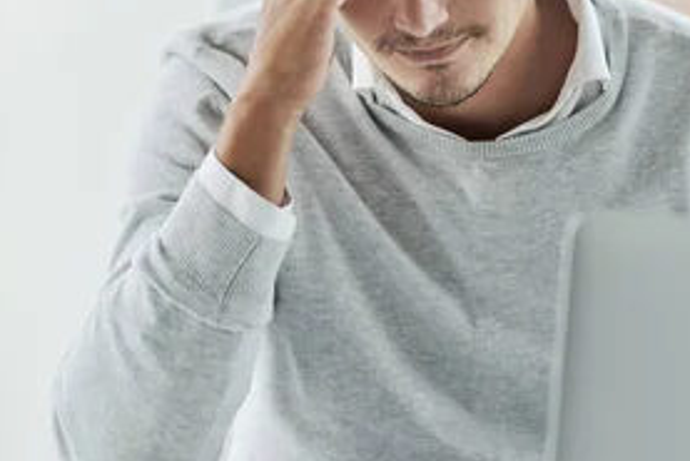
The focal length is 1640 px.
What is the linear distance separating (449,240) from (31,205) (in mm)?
1100

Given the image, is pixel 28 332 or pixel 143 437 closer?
pixel 143 437

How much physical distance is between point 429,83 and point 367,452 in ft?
1.12

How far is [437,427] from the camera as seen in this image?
4.91ft

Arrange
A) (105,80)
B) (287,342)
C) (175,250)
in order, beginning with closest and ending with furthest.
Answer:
(175,250) → (287,342) → (105,80)

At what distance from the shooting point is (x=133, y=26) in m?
2.39

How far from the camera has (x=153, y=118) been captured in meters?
1.54

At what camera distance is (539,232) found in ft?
4.99

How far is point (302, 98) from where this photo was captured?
4.55ft

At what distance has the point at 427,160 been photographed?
1543 mm

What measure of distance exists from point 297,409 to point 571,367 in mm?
750

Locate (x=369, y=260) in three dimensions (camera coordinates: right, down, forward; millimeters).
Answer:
(23, 28, 1526)

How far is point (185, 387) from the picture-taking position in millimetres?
1349

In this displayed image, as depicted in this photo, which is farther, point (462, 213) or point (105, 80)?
point (105, 80)

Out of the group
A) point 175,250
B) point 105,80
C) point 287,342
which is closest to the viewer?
point 175,250

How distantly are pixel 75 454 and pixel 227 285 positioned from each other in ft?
0.68

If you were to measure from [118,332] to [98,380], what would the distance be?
0.05 m

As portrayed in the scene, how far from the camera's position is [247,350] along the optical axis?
139 cm

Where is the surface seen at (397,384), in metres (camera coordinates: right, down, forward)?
(0.05, 0.14, 1.50)

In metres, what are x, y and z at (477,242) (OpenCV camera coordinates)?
(0.12, 0.01, 1.52)

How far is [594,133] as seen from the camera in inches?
61.0

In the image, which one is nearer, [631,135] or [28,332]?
[631,135]

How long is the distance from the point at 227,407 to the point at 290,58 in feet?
0.98
